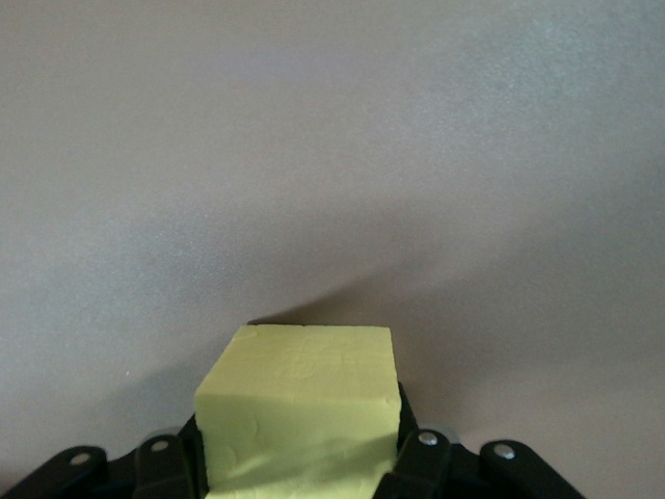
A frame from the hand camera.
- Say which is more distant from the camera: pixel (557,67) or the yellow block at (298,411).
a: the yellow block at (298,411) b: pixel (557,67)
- b
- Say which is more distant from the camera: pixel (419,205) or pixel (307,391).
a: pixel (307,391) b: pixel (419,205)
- b
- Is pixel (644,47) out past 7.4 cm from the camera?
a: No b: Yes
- b
